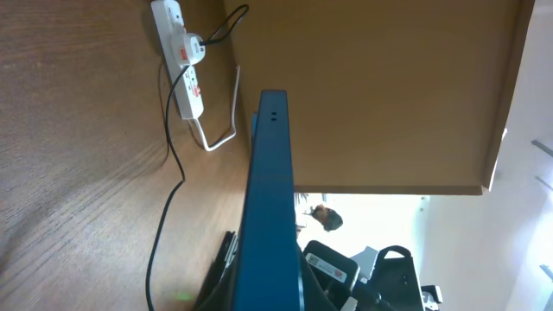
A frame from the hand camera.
Input: Give the 3D distance separating the spot at pixel [315, 58] and the spot at pixel [447, 224]. Reply in plain English.
Output: The segment joining the spot at pixel [315, 58] and the spot at pixel [447, 224] has a length of 2.91 meters.
Input: Give the 3D distance separating the spot at pixel [454, 216] and the spot at pixel [257, 238]. Reply in plain English.
Output: The segment joining the spot at pixel [454, 216] and the spot at pixel [257, 238] has a length of 3.46 meters.
Input: Give the 3D distance separating the spot at pixel [365, 225] and the spot at pixel [459, 244]. Reply in plain English.
Output: The segment joining the spot at pixel [365, 225] and the spot at pixel [459, 244] has a length of 1.02 meters.
Input: Quick one: the spot at pixel [257, 238] or the spot at pixel [83, 282], which is farther out from the camera? Reply in plain English.
Output: Of the two, the spot at pixel [83, 282] and the spot at pixel [257, 238], the farther is the spot at pixel [83, 282].
Input: Which one's further back, the spot at pixel [315, 58] or the spot at pixel [365, 225]? Reply in plain English.
Output: For the spot at pixel [315, 58] versus the spot at pixel [365, 225], the deeper object is the spot at pixel [365, 225].
